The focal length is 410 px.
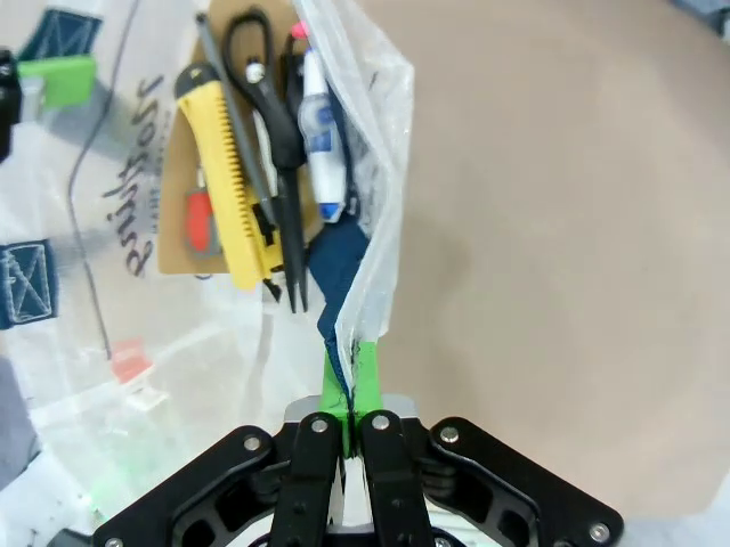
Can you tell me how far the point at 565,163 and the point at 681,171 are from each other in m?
0.145

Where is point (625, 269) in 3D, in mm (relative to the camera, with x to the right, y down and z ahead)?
(256, -11, 353)

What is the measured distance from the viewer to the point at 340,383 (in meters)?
0.127

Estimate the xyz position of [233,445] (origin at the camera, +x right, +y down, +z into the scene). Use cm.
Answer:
(-3.4, 4.2, 9.6)

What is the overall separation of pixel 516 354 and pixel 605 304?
4.09 inches

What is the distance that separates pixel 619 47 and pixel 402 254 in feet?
1.016

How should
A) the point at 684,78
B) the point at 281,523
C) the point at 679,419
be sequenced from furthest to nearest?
1. the point at 679,419
2. the point at 684,78
3. the point at 281,523

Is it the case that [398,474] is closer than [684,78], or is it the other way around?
[398,474]

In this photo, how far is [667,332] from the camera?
36.3 centimetres

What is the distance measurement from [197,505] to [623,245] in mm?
404

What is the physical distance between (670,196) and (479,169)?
21.1cm

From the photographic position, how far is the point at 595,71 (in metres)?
0.319

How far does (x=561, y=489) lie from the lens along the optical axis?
0.252 ft

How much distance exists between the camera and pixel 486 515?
0.292ft

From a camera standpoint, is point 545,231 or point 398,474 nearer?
point 398,474

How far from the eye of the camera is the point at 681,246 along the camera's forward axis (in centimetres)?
34.5

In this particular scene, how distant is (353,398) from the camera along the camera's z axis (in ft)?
0.398

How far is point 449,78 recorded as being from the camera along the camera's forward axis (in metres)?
0.331

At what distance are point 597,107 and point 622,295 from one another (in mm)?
185

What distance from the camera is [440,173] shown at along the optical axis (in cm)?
34.7

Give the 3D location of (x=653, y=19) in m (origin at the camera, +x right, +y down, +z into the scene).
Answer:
(0.306, -0.278, 0.300)

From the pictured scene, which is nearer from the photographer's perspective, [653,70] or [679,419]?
[653,70]

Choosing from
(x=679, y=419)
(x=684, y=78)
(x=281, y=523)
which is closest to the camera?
(x=281, y=523)
